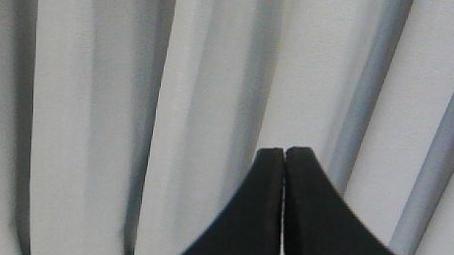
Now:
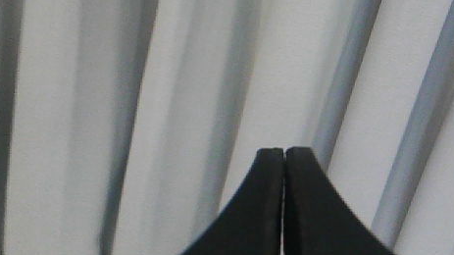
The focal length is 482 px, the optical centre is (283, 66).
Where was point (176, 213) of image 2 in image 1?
[198, 209]
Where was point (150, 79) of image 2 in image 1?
[168, 83]
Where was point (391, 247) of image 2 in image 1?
[416, 245]
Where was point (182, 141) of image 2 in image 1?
[202, 142]
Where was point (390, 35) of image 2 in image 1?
[421, 39]
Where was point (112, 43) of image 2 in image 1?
[128, 45]
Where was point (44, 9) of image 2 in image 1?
[58, 13]
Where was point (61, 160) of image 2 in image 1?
[81, 161]
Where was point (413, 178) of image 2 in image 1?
[440, 180]
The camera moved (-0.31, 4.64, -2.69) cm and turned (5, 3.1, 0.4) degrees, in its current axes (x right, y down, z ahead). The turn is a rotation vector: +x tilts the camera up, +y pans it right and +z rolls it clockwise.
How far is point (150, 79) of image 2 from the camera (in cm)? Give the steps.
Match in image 1: (168, 83)
Lens distortion: small
Corrected for the turn = (168, 83) rotated by (-5, -3.1, -0.4) degrees = (139, 127)
Parallax in y = 127 - 79 = 48 px
Pixels from centre = 127 - 66 = 61 px
Depth = (focal length · move down - pixels from centre · move ahead) / parallax = (482 · 4.64 - 61 · (-2.69)) / 48 = (2236.48 - (-164.09)) / 48 = 2400.57 / 48 = 50.0 cm
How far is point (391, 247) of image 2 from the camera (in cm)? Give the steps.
Match in image 1: (416, 245)
Lens distortion: small
Corrected for the turn = (416, 245) rotated by (-5, -3.1, -0.4) degrees = (394, 291)
Parallax in y = 291 - 247 = 44 px
Pixels from centre = 291 - 66 = 225 px
Depth = (focal length · move down - pixels from centre · move ahead) / parallax = (482 · 4.64 - 225 · (-2.69)) / 44 = (2236.48 - (-605.25)) / 44 = 2841.73 / 44 = 64.6 cm
